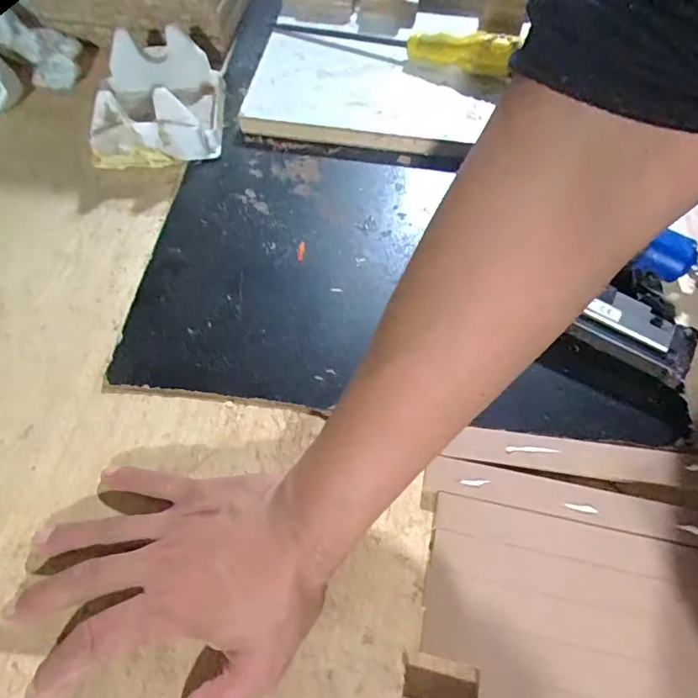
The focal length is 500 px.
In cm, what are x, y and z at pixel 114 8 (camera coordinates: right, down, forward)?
(-21.1, -30.6, 44.6)

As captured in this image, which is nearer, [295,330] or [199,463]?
[199,463]

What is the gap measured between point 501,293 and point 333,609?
0.191 m

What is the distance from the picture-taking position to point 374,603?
0.264m

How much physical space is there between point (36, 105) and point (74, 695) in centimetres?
46.4

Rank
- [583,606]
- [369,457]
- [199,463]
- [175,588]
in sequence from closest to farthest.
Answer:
[369,457], [175,588], [583,606], [199,463]

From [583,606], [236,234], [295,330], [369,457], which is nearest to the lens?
[369,457]

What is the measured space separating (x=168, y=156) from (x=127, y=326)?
15.9cm

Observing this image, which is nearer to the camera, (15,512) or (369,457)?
(369,457)

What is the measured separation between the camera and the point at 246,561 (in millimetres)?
235

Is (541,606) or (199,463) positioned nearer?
(541,606)

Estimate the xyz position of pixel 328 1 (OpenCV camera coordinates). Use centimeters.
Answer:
(-2.1, -34.7, 49.5)

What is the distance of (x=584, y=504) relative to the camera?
282 millimetres

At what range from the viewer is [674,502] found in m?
0.284

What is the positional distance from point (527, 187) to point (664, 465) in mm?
225

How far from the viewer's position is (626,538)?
0.901ft

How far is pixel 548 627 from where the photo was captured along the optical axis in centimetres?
25.2

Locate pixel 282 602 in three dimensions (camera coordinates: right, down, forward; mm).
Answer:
(-30, 117, 228)

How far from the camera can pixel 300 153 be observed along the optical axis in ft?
1.404

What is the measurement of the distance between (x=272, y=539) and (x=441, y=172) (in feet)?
1.049

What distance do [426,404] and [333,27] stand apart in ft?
1.469

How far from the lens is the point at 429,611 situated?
257 mm

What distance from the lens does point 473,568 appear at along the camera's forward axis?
0.266 meters
